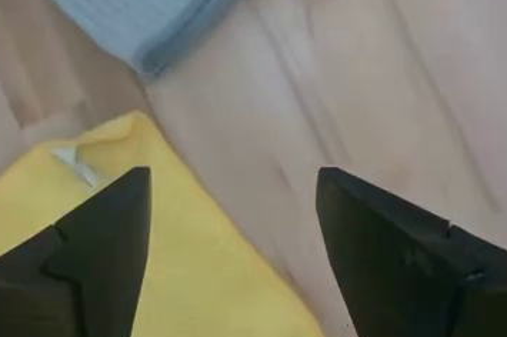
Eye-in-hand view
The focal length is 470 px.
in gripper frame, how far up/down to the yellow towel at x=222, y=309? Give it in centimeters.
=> 13.9 down
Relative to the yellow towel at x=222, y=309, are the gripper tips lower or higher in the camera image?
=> higher
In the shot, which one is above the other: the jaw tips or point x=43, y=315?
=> the jaw tips
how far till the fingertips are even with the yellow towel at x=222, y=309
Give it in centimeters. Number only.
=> 10.3
